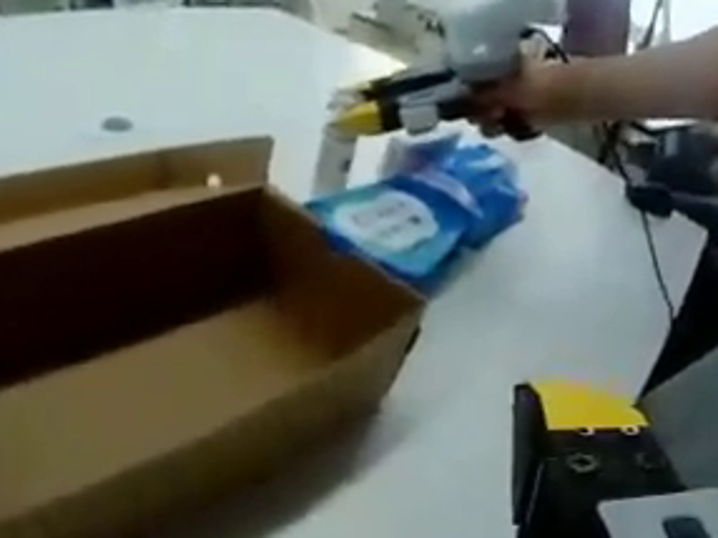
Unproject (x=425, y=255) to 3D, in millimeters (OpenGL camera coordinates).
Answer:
(58, 11, -459)

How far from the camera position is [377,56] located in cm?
108.0

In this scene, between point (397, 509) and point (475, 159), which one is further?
point (475, 159)

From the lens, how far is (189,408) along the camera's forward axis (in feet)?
1.022

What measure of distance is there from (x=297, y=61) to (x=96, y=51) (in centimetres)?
37.0

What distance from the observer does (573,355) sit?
1.476 ft

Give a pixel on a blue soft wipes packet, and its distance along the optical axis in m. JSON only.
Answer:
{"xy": [423, 209], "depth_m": 0.511}

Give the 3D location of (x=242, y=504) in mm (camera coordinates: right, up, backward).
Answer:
(-58, -135, -274)

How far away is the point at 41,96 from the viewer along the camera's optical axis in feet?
1.894

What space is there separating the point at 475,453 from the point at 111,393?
24.0 centimetres

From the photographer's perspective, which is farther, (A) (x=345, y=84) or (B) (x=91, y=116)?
(A) (x=345, y=84)

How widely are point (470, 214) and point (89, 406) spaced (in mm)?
388

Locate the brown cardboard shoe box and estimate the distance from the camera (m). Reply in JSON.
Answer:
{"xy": [151, 315], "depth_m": 0.353}

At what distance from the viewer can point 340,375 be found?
0.266 m

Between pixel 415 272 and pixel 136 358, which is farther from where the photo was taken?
pixel 415 272

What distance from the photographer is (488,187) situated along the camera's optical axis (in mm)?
566

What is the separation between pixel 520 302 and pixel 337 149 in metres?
0.230

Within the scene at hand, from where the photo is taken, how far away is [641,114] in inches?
16.35

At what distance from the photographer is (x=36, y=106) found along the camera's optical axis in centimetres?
55.1
